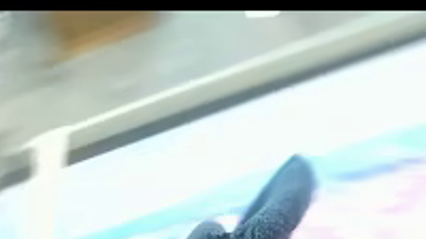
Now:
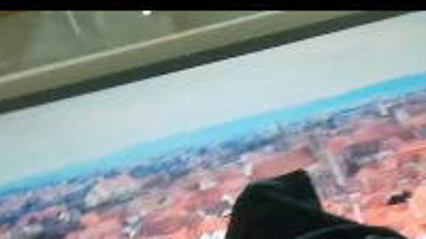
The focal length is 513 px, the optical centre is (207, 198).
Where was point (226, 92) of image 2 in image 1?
[350, 103]
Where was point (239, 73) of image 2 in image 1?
[363, 78]
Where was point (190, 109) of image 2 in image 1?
[309, 127]
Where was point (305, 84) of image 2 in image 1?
out of view
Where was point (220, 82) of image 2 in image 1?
[341, 91]
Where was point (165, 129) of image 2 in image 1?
[282, 153]
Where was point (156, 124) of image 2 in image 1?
[272, 149]
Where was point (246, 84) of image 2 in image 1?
[373, 90]
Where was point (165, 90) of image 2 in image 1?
[277, 108]
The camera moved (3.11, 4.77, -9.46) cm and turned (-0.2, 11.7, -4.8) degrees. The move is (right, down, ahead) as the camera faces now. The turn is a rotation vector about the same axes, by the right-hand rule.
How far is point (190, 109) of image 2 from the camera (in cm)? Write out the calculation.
In image 1: (309, 127)
Lens distortion: small
Without the rotation = (309, 127) rotated by (0.2, -11.7, 4.8) degrees = (209, 131)
Disparity in y = 131 − 109 = 22 px
Pixels from centre = 131 − 198 = -67 px
Depth = (focal length × move down − pixels from centre × move ahead) ÷ disparity = (513 × 4.77 − (-67) × (-9.46)) ÷ 22 = (2447.01 − 633.82) ÷ 22 = 1813.19 ÷ 22 = 82.4 cm
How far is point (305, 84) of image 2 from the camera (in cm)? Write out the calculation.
In image 1: out of view, so can't triangulate
Depth by eye ≈ 81.6 cm
